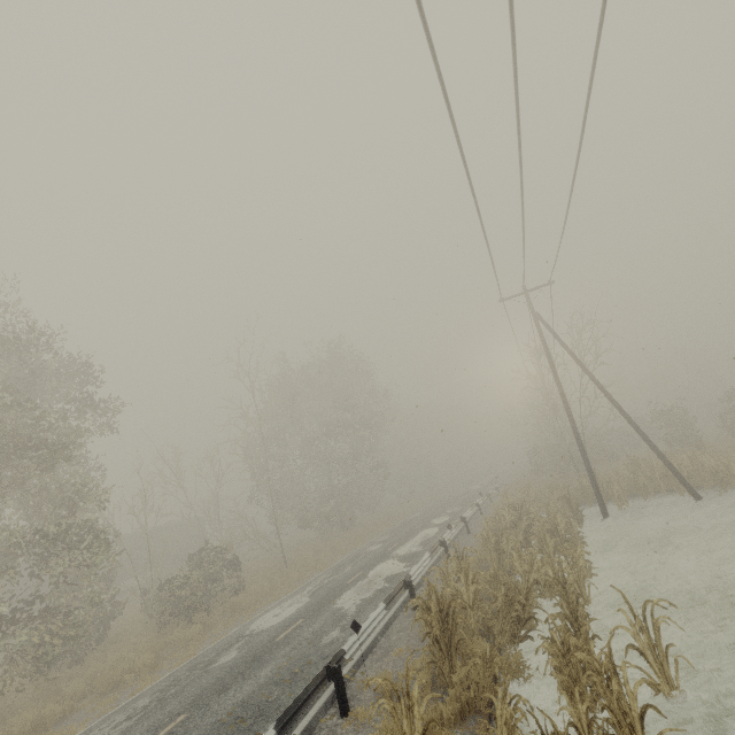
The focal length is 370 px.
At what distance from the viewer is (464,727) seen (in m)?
6.54

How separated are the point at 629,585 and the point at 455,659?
23.5 feet

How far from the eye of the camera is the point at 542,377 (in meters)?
26.5

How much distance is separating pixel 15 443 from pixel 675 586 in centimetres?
1970

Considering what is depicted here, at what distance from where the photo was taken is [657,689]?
6324mm

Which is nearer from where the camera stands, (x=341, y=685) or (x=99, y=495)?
(x=341, y=685)

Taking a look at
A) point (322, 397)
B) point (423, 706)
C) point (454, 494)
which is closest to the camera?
point (423, 706)

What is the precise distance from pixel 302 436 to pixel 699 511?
91.3 ft

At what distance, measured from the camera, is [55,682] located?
1391cm

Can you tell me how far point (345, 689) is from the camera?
25.7ft

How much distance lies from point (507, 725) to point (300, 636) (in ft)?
26.7

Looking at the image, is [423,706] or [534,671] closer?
[423,706]

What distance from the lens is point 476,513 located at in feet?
87.3

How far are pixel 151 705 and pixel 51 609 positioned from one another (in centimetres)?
613

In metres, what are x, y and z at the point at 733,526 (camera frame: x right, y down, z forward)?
(12.88, 5.60, 12.95)

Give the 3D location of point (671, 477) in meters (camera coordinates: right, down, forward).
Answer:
(14.81, 5.35, 17.92)

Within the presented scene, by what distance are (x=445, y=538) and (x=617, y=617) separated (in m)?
8.81

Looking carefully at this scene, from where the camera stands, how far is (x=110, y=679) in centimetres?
1273

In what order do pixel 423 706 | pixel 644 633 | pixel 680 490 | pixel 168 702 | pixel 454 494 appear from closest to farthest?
pixel 423 706, pixel 644 633, pixel 168 702, pixel 680 490, pixel 454 494

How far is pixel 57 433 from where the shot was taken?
13.5 m

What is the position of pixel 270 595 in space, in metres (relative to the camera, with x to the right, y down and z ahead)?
(-5.12, 12.03, 19.39)
